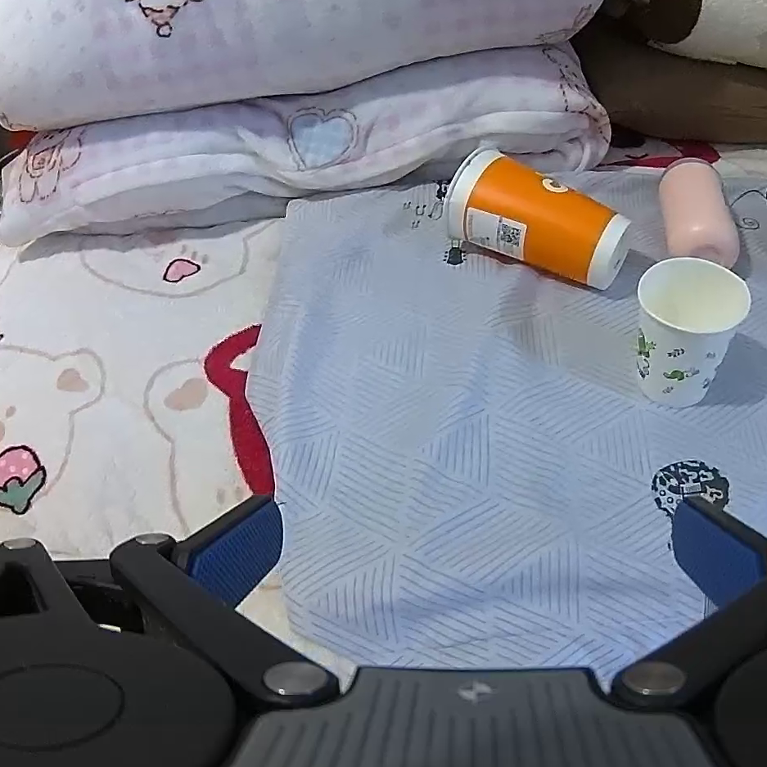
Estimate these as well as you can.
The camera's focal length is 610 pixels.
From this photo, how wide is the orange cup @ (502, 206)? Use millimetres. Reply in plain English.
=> To grasp the orange cup @ (502, 206), the gripper must open about 68 millimetres.
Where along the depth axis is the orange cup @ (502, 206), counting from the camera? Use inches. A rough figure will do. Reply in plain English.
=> The orange cup @ (502, 206) has a depth from the camera of 18 inches.
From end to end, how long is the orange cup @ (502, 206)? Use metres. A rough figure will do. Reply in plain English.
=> The physical length of the orange cup @ (502, 206) comes to roughly 0.14 metres.
